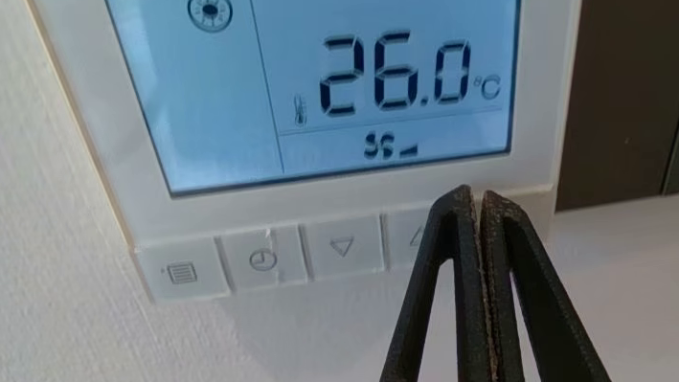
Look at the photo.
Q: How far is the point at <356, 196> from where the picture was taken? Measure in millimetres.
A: Around 122 millimetres
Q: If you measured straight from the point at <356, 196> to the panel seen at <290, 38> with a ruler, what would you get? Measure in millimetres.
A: Around 33 millimetres
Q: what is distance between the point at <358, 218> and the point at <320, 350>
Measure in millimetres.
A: Around 57 millimetres
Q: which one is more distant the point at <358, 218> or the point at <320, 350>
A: The point at <320, 350>
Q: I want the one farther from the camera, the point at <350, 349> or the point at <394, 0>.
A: The point at <350, 349>
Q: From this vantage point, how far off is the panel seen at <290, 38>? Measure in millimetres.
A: Around 104 millimetres
